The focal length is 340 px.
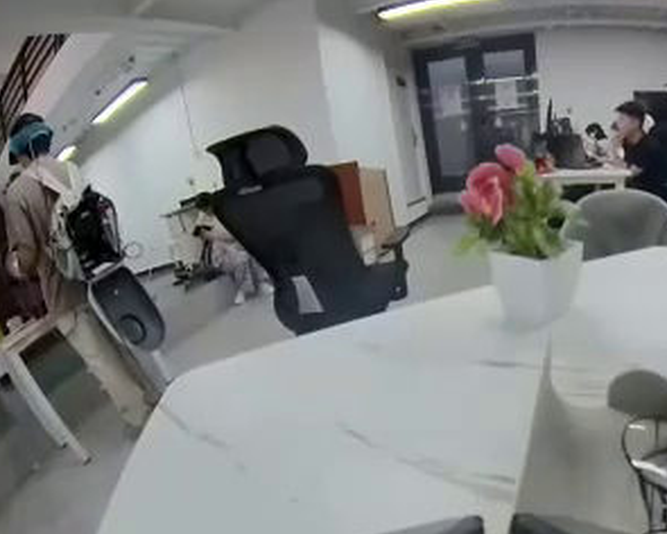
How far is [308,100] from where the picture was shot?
143.33 inches

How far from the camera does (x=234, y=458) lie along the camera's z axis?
0.25 m

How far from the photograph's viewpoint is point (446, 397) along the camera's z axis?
0.23m

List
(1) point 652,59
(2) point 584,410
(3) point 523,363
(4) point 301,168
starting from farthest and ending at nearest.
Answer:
(1) point 652,59 → (4) point 301,168 → (3) point 523,363 → (2) point 584,410

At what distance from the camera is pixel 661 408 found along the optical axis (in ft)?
0.40

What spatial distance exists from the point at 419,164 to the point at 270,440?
18.623 ft

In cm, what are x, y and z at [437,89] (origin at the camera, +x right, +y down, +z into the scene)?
(137.4, -279.3, 504.8)

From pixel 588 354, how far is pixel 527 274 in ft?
0.29

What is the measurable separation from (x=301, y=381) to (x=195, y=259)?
437.2cm

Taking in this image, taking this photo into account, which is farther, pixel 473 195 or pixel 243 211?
pixel 243 211

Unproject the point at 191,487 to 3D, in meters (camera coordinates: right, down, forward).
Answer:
(-0.121, 0.154, 0.238)

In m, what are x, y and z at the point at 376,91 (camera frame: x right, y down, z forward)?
(0.406, -2.223, 4.346)

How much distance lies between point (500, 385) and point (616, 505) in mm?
123

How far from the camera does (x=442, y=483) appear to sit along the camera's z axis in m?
0.16

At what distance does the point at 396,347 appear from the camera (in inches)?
12.47

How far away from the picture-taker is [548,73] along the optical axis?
4087 mm

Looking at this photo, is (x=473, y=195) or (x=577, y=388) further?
(x=473, y=195)

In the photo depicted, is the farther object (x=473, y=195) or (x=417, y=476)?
(x=473, y=195)

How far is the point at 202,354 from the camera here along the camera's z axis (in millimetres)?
2738

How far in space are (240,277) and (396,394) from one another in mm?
3574

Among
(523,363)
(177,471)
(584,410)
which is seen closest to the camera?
(584,410)

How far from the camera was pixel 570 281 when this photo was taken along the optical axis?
0.868 ft

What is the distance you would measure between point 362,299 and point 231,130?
347.7cm
